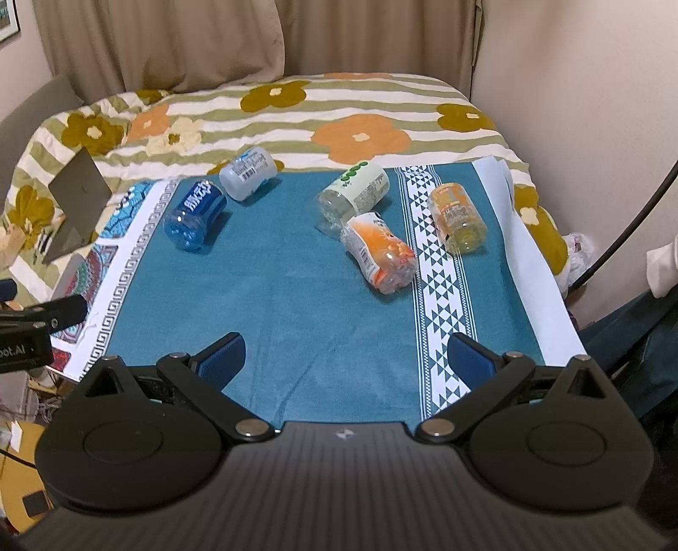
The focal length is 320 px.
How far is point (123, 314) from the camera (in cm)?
35.1
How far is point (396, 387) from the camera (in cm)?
29.7
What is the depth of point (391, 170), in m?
0.52
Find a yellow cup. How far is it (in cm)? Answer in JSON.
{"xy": [457, 218], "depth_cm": 36.4}
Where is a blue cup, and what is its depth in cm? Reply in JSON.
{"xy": [195, 216], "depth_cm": 38.3}
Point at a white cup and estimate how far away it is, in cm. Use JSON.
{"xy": [248, 173], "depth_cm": 43.9}
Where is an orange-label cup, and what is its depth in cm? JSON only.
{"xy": [381, 252], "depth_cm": 33.1}
